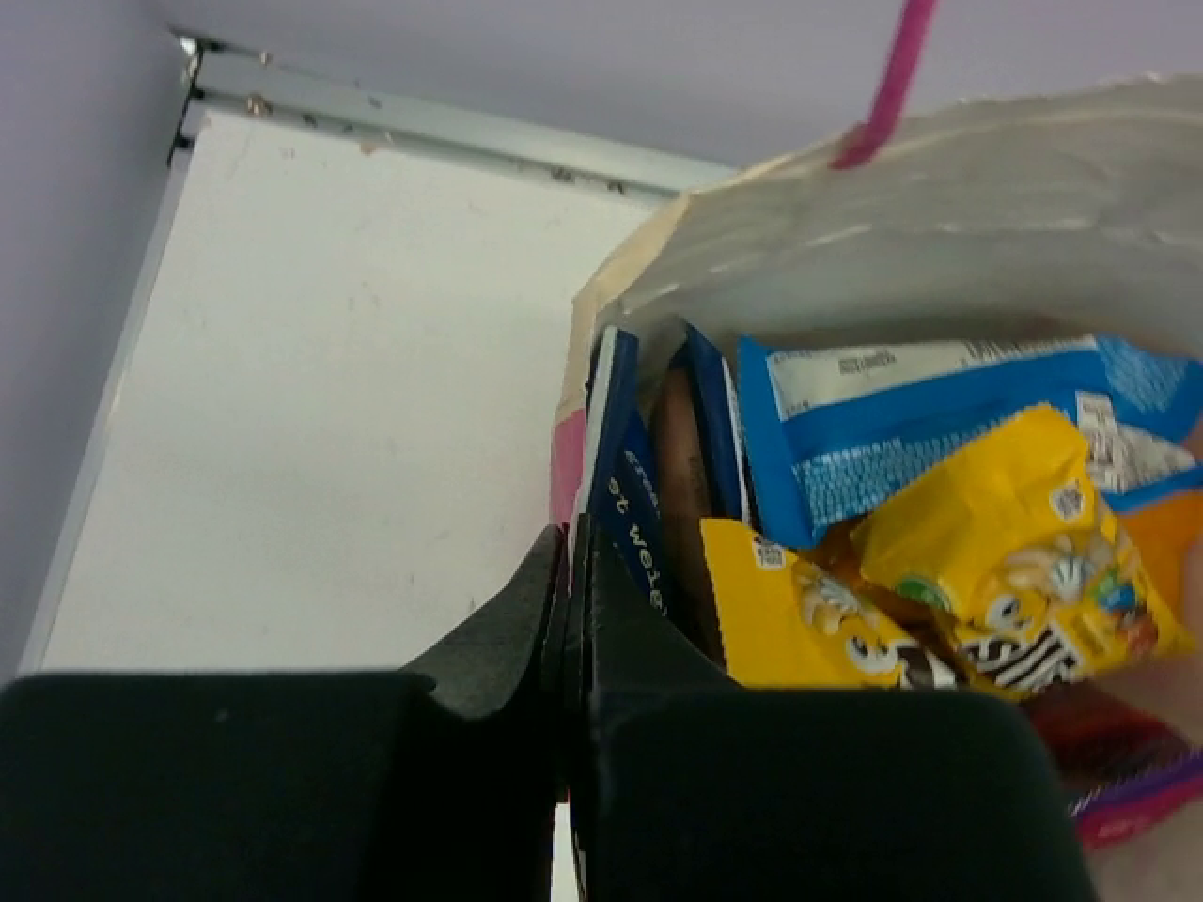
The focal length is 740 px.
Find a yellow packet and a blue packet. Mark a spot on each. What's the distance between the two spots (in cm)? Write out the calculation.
Yellow packet: at (1004, 536), depth: about 17.3 cm
Blue packet: at (621, 470), depth: about 15.8 cm
Gap in the image plane: about 9.3 cm
Depth gap = 17.3 - 15.8 = 1.5 cm
Distance = sqrt(gap in the image plane^2 + depth gap^2) = sqrt(9.3^2 + 1.5^2) = 9.4 cm
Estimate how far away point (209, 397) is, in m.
0.37
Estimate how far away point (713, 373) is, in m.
0.18
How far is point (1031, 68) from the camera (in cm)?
27.3
